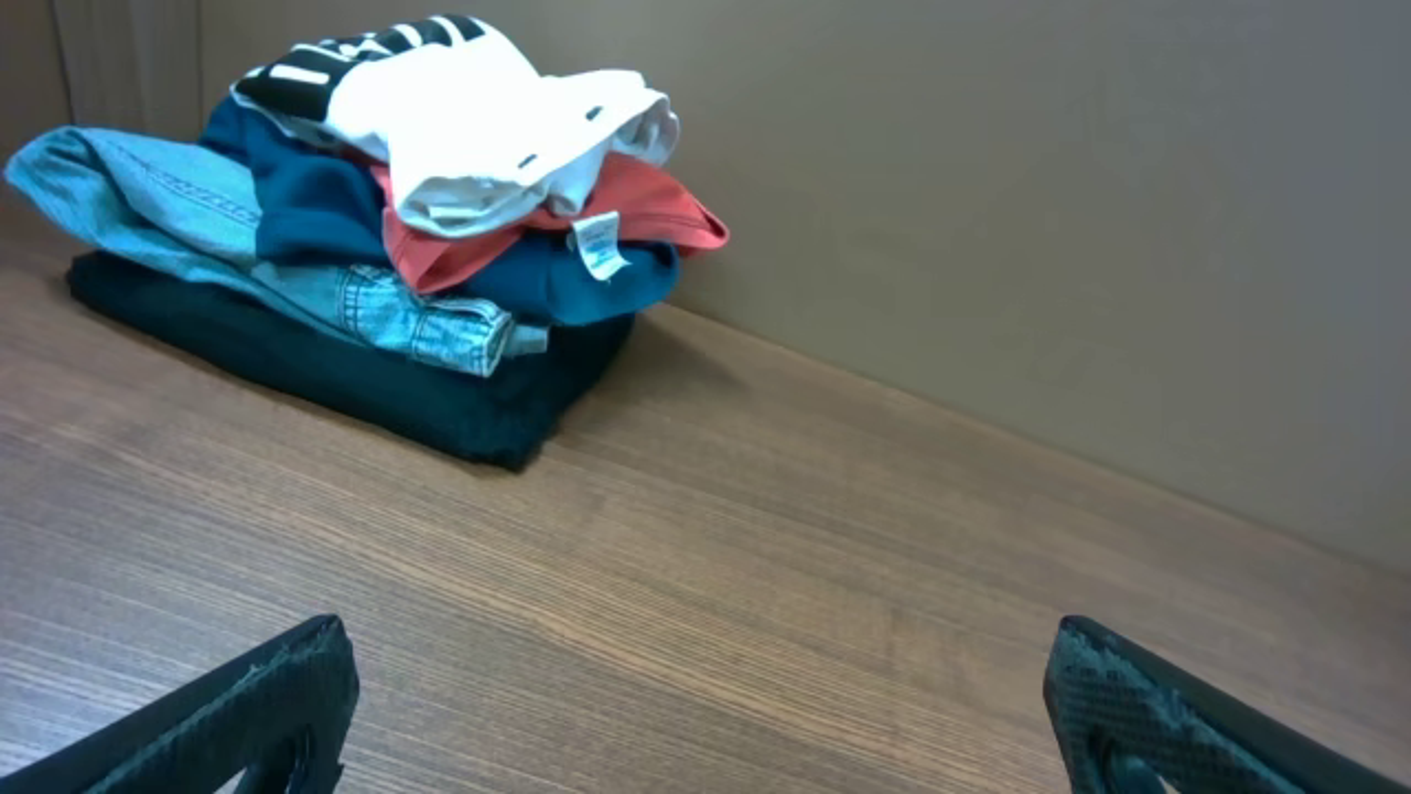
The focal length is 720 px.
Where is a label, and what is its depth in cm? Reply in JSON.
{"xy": [596, 230], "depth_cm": 41.2}
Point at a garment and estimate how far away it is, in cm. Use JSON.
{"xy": [477, 417], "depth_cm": 37.2}
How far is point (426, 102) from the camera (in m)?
0.379
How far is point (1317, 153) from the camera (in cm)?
48.8
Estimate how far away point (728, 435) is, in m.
0.478
